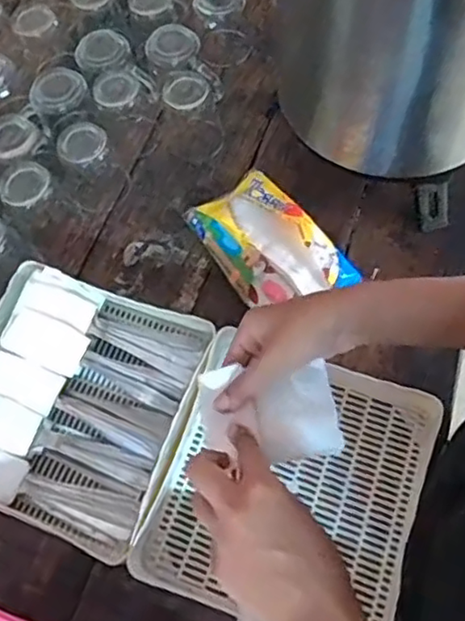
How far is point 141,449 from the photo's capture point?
0.611 metres

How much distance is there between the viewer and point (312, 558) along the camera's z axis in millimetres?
388

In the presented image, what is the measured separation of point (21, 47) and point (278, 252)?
0.420 meters

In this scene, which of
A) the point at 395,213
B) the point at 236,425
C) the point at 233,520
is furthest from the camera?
the point at 395,213

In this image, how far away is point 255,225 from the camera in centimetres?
63.9

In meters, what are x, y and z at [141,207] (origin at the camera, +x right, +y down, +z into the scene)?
(-0.104, -0.121, 0.716)

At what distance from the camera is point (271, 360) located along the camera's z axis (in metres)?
0.464

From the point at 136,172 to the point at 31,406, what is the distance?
0.285 m

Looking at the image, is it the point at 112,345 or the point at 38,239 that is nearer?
the point at 112,345

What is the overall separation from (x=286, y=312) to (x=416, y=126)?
0.705 feet

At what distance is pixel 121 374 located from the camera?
0.627 meters

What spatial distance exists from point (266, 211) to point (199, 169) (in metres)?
0.136

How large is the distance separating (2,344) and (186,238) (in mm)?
212

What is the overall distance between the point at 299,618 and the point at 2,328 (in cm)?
39.1

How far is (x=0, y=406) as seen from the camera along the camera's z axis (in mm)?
606

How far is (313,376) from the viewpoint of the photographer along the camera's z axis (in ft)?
1.581

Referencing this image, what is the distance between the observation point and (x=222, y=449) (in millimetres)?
469

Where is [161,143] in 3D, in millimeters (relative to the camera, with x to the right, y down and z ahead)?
(-87, -205, 743)

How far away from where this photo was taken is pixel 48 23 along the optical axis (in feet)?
2.313

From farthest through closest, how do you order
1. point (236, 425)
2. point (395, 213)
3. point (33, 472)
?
1. point (395, 213)
2. point (33, 472)
3. point (236, 425)

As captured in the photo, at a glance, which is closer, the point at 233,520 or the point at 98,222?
the point at 233,520

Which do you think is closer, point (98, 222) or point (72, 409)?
point (72, 409)

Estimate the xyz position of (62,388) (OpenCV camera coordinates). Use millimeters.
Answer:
(-160, 68, 624)
